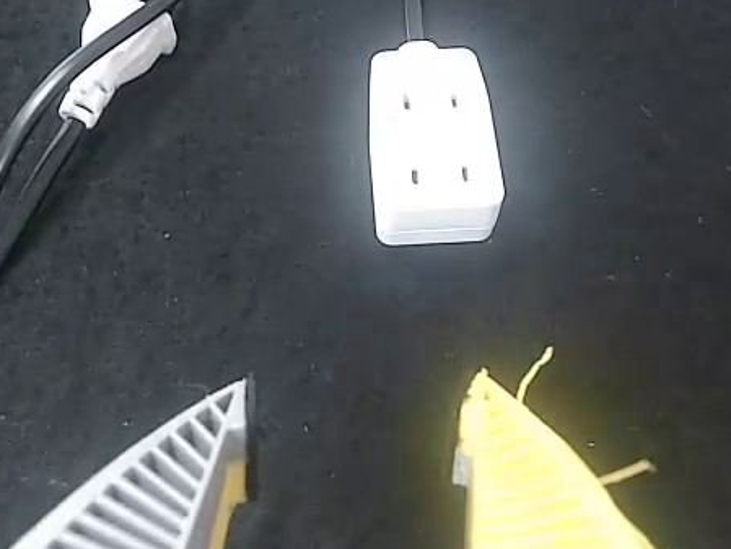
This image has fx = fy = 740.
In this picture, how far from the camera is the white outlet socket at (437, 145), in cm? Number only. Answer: 17.8
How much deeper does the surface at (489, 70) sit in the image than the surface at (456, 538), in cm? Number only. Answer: 5.8
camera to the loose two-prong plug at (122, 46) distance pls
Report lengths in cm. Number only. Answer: 19.3
